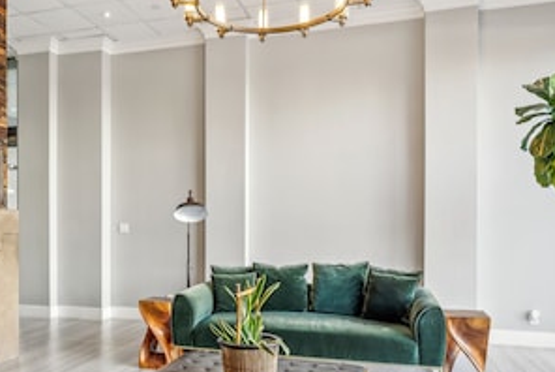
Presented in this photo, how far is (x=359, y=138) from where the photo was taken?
19.9 ft

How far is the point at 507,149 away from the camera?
5.72 meters

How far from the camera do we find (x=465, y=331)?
13.1 feet

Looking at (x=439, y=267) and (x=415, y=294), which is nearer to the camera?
(x=415, y=294)

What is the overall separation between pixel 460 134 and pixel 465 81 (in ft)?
1.76

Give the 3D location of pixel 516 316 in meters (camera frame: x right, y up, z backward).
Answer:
(2.42, -1.37, -5.61)

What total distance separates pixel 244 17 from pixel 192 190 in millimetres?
2113

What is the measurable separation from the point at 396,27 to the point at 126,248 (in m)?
4.18

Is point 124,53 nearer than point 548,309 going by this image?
No

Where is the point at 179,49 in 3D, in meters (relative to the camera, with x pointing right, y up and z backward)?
(-1.29, 1.71, -6.68)

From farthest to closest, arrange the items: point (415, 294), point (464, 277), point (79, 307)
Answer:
point (79, 307), point (464, 277), point (415, 294)

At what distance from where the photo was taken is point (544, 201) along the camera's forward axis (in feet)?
18.4

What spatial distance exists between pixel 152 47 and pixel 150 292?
3.16m

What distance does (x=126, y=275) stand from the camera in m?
6.57

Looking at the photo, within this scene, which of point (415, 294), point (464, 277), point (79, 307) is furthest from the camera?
point (79, 307)

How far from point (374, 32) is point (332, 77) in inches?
25.2

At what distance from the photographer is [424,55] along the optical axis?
589 centimetres

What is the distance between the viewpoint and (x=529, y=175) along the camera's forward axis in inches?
222

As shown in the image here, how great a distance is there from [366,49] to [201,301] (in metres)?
3.44

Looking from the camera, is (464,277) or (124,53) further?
(124,53)

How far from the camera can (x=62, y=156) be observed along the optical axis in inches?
266

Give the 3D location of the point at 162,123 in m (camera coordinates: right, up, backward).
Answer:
(-1.52, 0.80, -6.67)

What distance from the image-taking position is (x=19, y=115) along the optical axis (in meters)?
6.83
